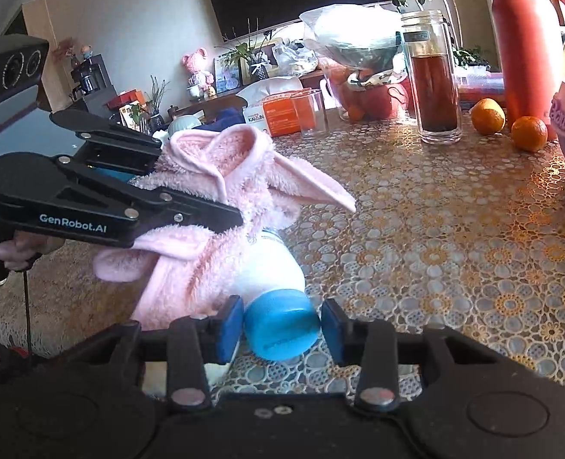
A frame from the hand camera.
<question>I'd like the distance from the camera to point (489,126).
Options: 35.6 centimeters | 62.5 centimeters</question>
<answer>35.6 centimeters</answer>
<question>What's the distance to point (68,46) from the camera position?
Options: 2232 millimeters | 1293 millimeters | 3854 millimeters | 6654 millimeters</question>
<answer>2232 millimeters</answer>
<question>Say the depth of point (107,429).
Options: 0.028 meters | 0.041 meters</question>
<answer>0.041 meters</answer>
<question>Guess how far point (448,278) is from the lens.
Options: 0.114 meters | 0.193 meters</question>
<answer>0.193 meters</answer>
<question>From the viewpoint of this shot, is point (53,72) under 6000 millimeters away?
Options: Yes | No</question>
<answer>Yes</answer>
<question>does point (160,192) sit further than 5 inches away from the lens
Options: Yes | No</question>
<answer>Yes</answer>
